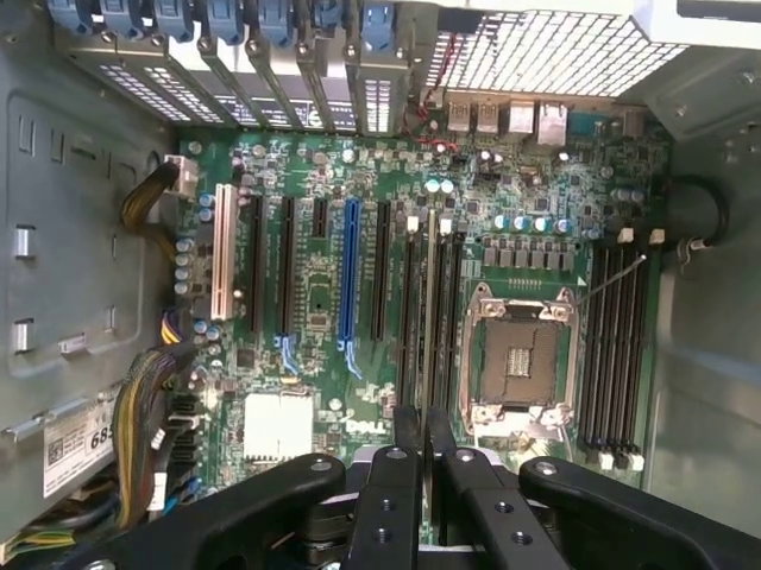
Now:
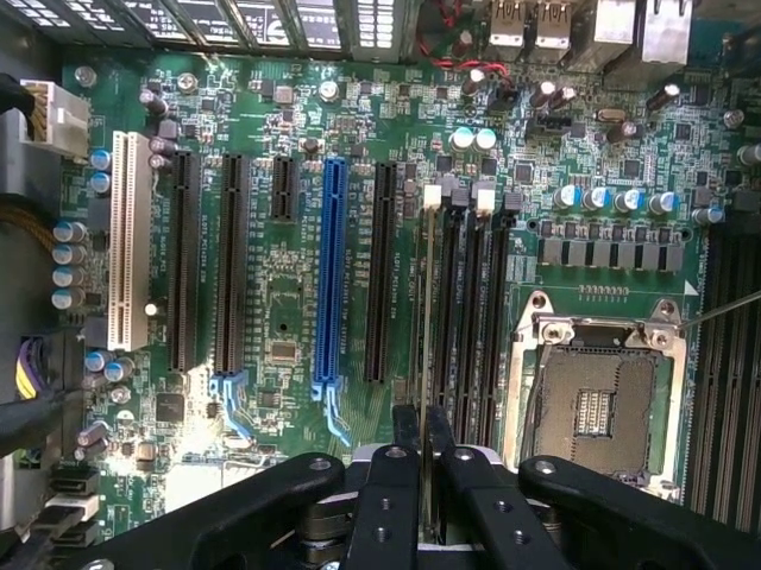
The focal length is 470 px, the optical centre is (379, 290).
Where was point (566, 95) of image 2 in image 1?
[497, 159]
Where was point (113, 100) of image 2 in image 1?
[212, 162]
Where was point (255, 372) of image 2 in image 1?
[300, 335]
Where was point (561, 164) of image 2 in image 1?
[497, 201]
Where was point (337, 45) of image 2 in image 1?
[353, 127]
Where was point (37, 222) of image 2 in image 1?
[166, 239]
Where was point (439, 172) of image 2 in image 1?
[418, 207]
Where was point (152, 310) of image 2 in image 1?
[238, 294]
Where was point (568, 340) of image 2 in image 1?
[502, 314]
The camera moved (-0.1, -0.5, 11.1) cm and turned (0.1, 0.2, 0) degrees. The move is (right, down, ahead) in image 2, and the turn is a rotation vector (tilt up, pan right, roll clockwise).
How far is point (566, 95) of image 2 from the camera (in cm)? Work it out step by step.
In image 1: (497, 159)
Lens distortion: small
Without the rotation = (497, 159) rotated by (-0.1, -0.2, 0) degrees = (495, 160)
Parallax in x = 495 - 566 = -71 px
Pixels from centre = 495 - 379 = 116 px
Depth = (focal length * move right - pixels from centre * move ahead) / parallax = (470 * (-0.1) - 116 * 11.1) / (-71) = (-47 - 1287.6) / (-71) = -1334.6 / (-71) = 18.8 cm
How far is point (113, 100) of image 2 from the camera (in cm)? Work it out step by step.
In image 1: (212, 162)
Lens distortion: small
Without the rotation = (212, 162) rotated by (-0.1, -0.2, 0) degrees = (210, 163)
Parallax in x = 210 - 113 = 97 px
Pixels from centre = 210 - 379 = -169 px
Depth = (focal length * move right - pixels from centre * move ahead) / parallax = (470 * (-0.1) - (-169) * 11.1) / 97 = (-47 - (-1875.9)) / 97 = 1828.9 / 97 = 18.9 cm
